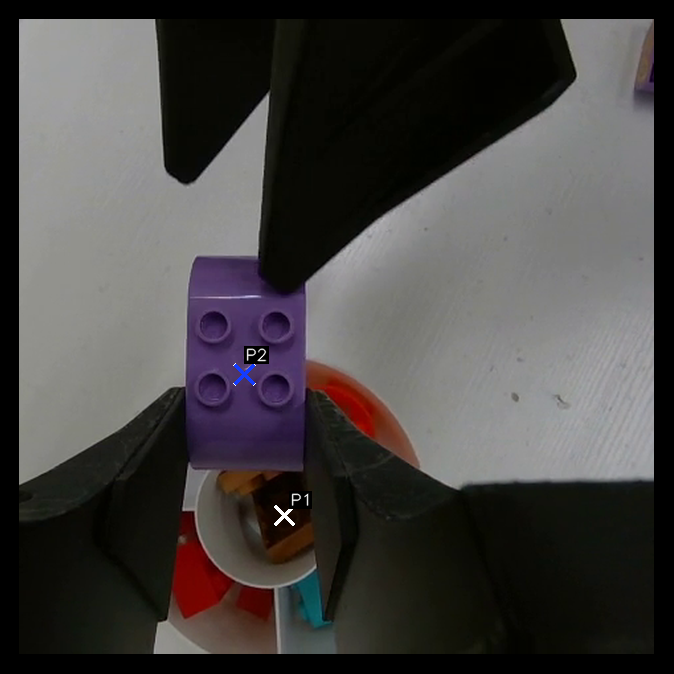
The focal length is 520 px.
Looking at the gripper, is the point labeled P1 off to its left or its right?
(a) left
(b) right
(b)
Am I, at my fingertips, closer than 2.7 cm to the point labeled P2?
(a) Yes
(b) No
(a)
